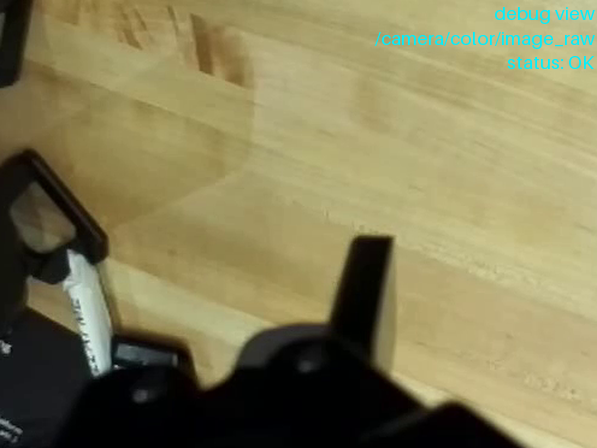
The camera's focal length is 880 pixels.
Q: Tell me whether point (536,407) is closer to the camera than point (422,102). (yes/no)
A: No
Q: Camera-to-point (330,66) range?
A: ~36.6 centimetres
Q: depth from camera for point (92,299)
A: ~49.6 centimetres
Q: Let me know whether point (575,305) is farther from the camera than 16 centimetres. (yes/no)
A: Yes
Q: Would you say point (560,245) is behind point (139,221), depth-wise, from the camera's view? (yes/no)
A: No
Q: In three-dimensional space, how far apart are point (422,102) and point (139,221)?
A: ~17.6 centimetres
